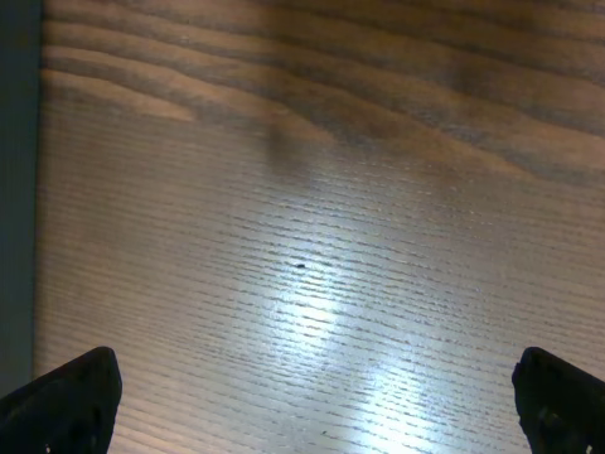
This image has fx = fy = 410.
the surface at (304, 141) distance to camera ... 0.170 m.
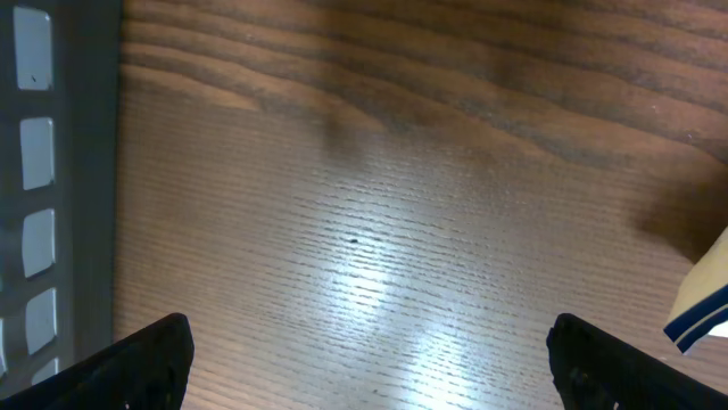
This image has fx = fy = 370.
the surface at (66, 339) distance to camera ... 0.167 m.
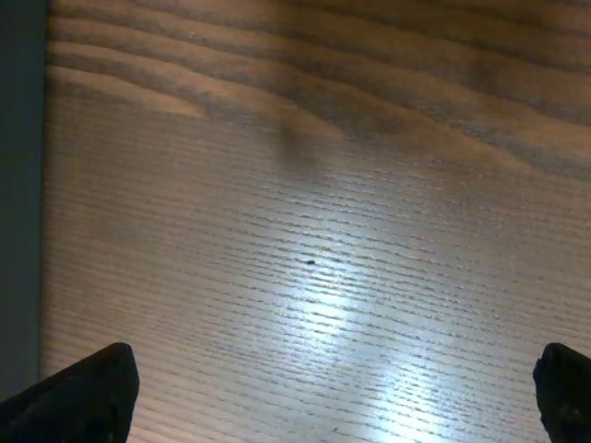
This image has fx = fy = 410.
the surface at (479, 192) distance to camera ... 0.161 m.
